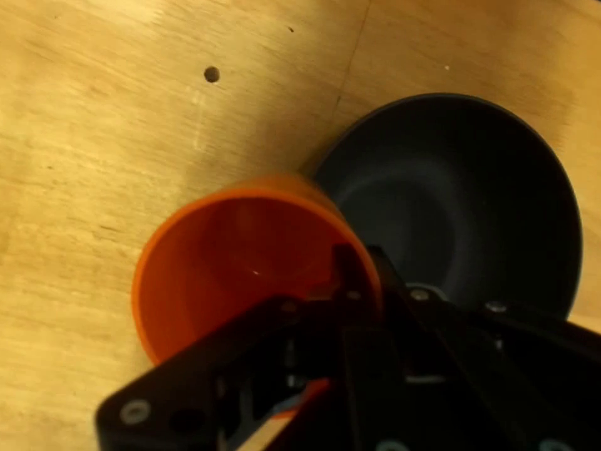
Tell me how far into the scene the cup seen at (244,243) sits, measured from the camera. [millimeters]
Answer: Maybe 220 millimeters.
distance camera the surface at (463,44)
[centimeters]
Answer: I'd say 31.7 centimeters.
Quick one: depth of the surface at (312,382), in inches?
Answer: 5.1 inches.
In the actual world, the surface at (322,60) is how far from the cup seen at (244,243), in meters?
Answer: Best guess: 0.143 meters.
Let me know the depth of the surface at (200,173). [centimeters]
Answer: That's 28.0 centimeters.
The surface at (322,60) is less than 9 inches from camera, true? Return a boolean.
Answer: False
